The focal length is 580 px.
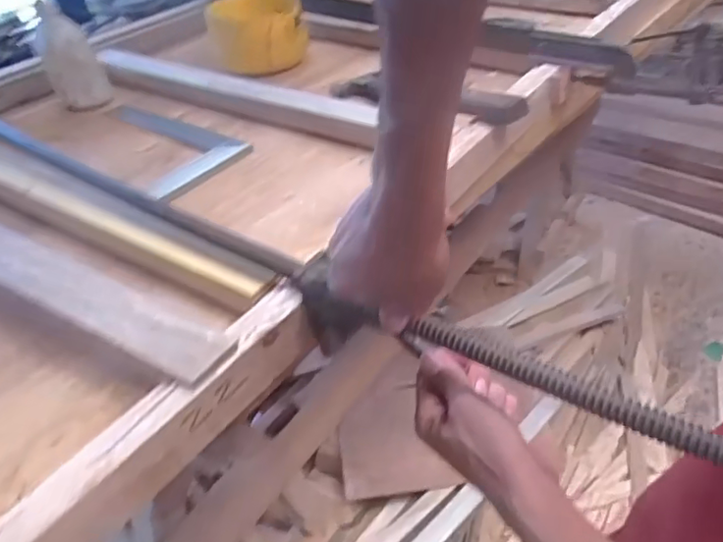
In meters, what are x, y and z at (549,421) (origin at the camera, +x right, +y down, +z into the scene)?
(0.512, 0.405, 1.533)

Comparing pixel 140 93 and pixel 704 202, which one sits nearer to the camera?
pixel 140 93

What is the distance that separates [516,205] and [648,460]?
3.064 ft

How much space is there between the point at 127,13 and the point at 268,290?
1.358 metres

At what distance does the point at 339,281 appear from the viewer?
1.182 ft

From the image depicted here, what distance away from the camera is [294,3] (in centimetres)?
101.2

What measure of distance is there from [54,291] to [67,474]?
0.182 m

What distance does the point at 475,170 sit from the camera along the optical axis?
0.637 m

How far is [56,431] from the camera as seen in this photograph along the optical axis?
19.41 inches

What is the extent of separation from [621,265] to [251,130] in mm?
1602

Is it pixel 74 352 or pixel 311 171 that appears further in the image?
pixel 311 171

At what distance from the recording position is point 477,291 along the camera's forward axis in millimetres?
2035

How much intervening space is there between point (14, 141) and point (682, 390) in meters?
1.683

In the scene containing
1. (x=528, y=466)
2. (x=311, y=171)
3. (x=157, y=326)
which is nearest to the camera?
(x=528, y=466)

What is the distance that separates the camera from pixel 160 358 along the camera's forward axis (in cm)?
45.2

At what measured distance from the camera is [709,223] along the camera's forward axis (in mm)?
2077

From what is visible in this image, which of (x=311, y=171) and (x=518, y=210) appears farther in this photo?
(x=518, y=210)

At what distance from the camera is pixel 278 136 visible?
0.818 meters

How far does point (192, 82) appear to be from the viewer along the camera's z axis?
922 millimetres

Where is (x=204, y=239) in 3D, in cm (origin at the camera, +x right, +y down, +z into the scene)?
(-14.3, -3.1, 56.4)

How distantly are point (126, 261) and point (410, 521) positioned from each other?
957 mm

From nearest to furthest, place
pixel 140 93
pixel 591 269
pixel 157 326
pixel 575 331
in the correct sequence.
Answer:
pixel 157 326 → pixel 140 93 → pixel 575 331 → pixel 591 269

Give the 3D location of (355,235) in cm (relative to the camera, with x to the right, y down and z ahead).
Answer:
(-0.2, -2.1, 32.7)
